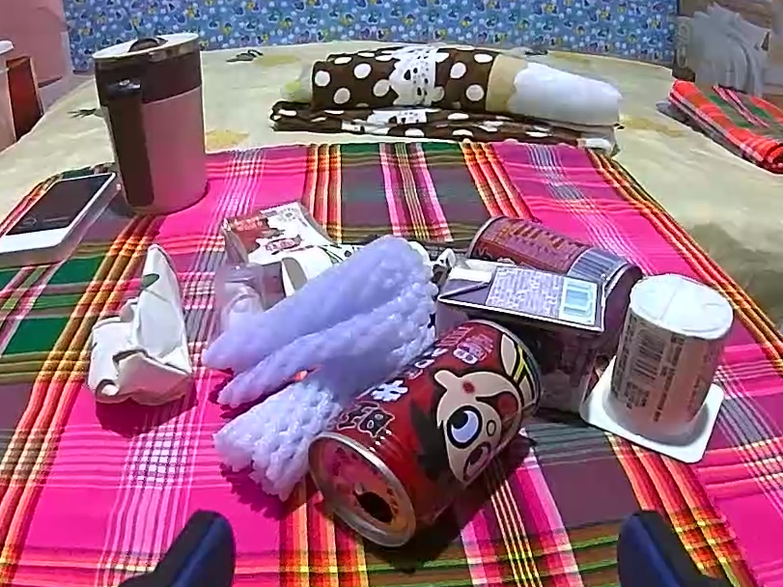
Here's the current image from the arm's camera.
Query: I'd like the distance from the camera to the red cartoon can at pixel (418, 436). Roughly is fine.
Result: Approx. 19 cm
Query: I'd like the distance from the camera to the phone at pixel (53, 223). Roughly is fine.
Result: Approx. 39 cm
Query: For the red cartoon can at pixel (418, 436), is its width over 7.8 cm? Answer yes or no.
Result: No
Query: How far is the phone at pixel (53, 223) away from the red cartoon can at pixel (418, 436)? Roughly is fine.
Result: Approx. 37 cm
